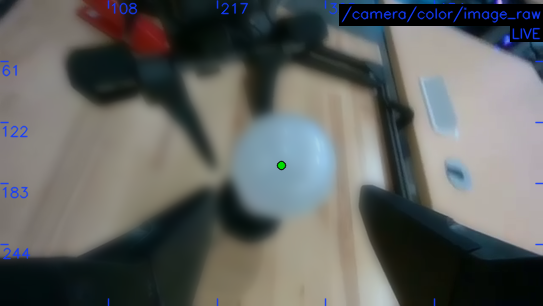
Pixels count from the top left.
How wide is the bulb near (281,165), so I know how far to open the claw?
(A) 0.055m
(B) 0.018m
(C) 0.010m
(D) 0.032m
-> (A)
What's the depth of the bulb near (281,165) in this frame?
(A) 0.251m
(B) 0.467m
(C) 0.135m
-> (C)
